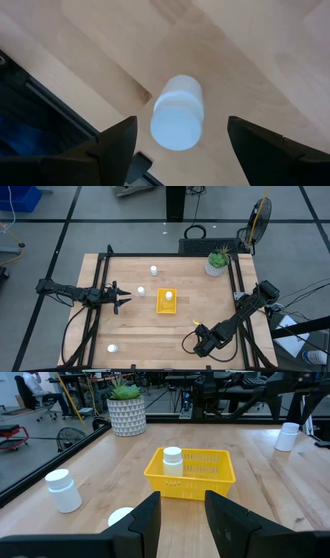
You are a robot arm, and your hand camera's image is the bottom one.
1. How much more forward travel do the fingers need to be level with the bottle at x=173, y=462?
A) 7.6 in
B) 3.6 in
A) 7.6 in
